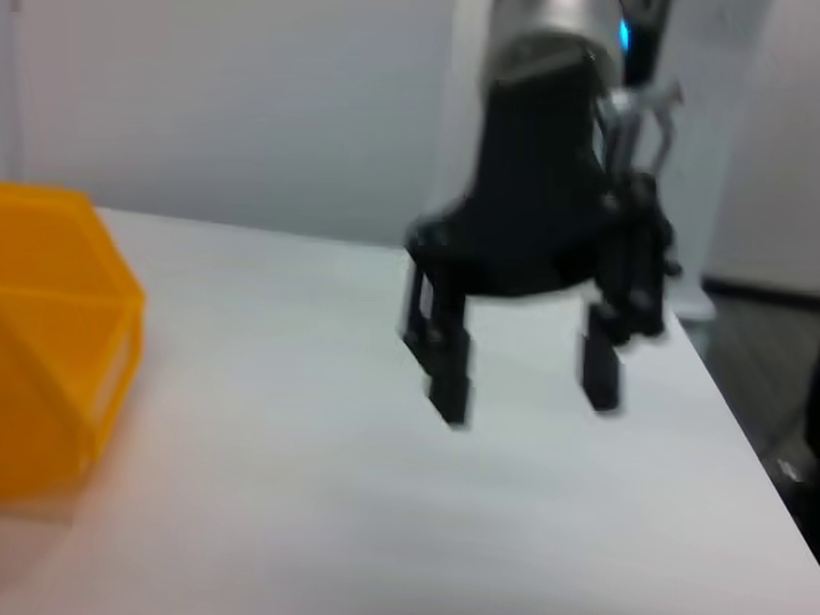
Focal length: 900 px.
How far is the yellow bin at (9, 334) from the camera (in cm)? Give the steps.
Real span ≈ 17.1 cm
Opposite edges: (9, 185), (9, 498)
Span in pixels = 498 − 185 = 313 px
Depth = focal length × real span ÷ span in pixels = 900 × 17.1 ÷ 313 = 49.2 cm
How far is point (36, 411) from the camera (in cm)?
40.3
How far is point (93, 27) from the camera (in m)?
0.820
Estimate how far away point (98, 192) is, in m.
0.884
